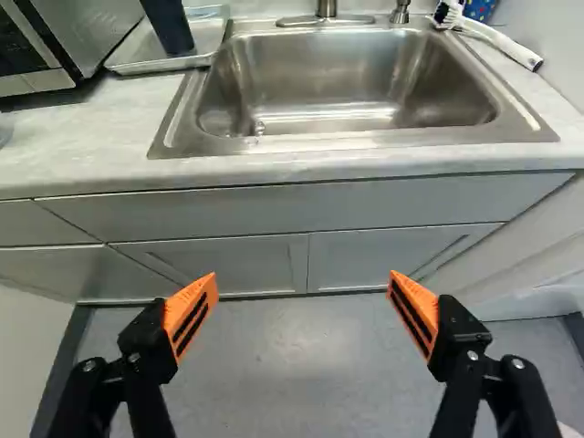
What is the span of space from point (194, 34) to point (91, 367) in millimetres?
752

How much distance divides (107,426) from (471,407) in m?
0.157

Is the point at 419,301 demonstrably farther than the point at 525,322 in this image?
No

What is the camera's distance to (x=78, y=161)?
33.0 cm

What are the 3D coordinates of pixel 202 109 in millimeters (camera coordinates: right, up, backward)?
(-182, 219, -403)

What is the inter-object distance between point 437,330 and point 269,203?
0.307m

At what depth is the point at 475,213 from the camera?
1.479 feet

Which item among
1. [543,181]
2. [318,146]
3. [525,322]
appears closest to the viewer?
[318,146]

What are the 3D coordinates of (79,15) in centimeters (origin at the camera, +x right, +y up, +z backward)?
(-41.0, 39.3, -37.8)

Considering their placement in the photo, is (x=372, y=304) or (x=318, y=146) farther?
(x=372, y=304)

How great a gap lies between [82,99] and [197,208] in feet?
1.100

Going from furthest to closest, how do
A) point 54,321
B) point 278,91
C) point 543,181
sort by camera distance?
1. point 54,321
2. point 278,91
3. point 543,181

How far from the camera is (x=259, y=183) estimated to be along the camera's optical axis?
1.117 ft

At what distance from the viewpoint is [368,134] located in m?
0.338

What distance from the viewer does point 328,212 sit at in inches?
16.36

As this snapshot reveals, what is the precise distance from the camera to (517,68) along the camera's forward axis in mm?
444

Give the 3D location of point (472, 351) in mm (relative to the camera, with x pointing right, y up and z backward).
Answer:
(85, -62, -106)

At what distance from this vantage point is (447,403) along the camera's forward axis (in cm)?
8.5

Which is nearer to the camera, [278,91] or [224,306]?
[278,91]

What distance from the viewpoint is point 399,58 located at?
601 millimetres

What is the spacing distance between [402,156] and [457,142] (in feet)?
0.305

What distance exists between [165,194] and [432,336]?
14.85 inches

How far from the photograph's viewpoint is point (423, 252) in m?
0.637
